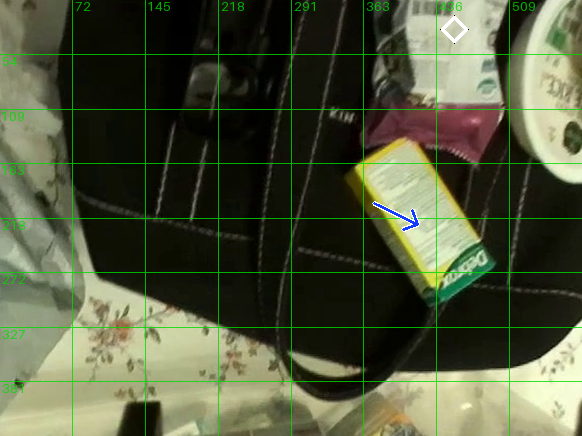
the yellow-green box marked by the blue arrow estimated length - 105 millimeters
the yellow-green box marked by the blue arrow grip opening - 53 millimeters
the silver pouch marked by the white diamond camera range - 454 millimeters
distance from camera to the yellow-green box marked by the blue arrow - 492 millimeters
